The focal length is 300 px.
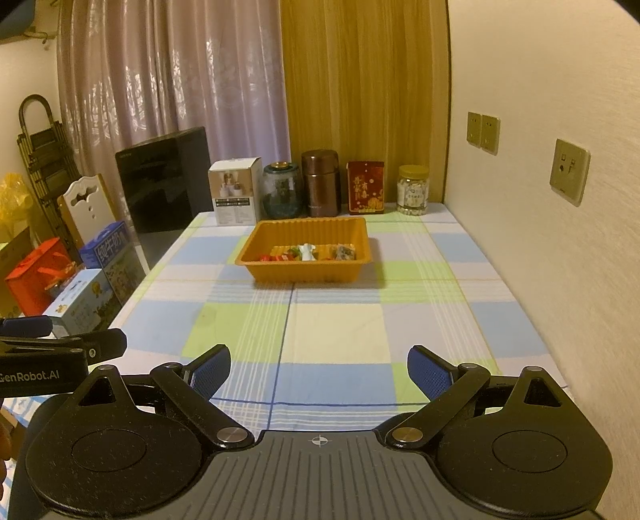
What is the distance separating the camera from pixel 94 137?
1.52 metres

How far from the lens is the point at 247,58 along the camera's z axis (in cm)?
132.0

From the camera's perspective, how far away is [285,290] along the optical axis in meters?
0.61

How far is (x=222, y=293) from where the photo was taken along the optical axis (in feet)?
2.00

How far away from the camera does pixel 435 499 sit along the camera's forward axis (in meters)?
0.04

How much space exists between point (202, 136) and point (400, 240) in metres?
0.95

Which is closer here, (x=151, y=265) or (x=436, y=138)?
(x=436, y=138)

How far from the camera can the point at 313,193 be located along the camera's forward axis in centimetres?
85.8

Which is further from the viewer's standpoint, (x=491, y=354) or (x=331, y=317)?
(x=331, y=317)

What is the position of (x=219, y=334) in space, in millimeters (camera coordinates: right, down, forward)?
(-184, 103, 510)

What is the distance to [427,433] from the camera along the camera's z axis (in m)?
0.06

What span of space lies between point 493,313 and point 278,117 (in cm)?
152.0

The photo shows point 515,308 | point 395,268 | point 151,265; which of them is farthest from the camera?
point 151,265

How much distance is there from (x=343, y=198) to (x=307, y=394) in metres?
0.69

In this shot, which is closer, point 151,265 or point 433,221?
point 433,221

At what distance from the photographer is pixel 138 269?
1.11 m

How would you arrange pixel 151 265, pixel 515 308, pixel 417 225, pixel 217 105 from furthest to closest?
pixel 217 105 > pixel 151 265 > pixel 417 225 > pixel 515 308

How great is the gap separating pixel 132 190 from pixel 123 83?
110.3 centimetres

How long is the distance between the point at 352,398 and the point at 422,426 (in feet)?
1.18

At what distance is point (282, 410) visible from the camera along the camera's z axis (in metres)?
0.38

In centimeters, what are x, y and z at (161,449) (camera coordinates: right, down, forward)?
(-3.3, 3.5, 4.7)

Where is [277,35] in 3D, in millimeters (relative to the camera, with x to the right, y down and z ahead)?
(-242, -1323, 1222)

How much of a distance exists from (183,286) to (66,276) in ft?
2.60
